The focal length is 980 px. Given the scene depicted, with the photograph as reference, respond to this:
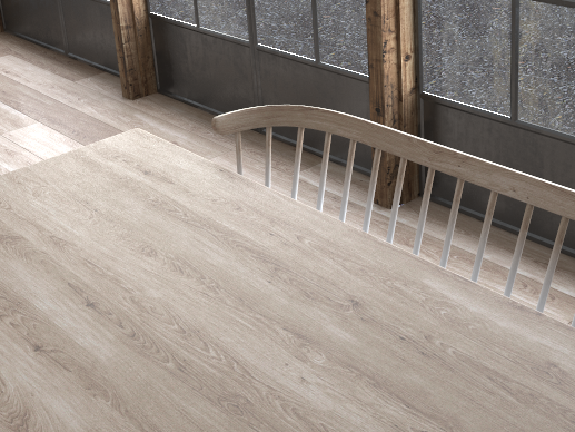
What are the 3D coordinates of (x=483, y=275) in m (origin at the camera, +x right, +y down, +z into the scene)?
(0.62, 0.18, 3.14)

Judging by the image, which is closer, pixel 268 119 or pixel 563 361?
pixel 563 361

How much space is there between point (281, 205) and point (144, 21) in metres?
2.94

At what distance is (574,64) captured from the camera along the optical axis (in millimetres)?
2914

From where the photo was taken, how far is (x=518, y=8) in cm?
299

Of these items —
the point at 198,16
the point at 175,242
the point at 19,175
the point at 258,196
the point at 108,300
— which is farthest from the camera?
the point at 198,16

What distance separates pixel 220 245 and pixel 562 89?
154cm

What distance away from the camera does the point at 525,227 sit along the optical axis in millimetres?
1916

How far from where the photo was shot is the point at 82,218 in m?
2.02

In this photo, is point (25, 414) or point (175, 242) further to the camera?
point (175, 242)

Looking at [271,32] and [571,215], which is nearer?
[571,215]

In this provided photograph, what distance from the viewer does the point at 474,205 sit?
346 centimetres

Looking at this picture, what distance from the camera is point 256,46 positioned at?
411 centimetres

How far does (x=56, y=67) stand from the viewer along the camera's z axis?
17.7ft

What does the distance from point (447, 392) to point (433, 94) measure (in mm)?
2105

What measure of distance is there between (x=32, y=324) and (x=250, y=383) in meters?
0.42

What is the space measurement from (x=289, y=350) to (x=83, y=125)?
3217mm

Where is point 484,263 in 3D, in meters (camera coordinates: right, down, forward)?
(0.64, 0.15, 3.21)

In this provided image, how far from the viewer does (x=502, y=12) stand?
3050 mm

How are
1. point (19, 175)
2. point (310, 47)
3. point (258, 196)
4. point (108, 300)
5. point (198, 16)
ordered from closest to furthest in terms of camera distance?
point (108, 300) < point (258, 196) < point (19, 175) < point (310, 47) < point (198, 16)

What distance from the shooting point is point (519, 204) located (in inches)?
130

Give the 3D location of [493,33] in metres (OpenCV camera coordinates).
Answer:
(0.66, -0.58, 3.11)

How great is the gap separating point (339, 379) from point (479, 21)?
194cm
